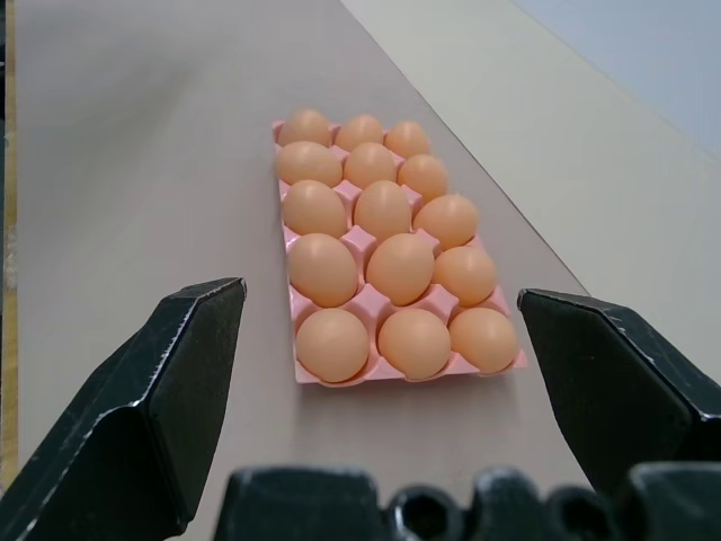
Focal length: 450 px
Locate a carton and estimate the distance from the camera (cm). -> (372, 304), 25.5 cm
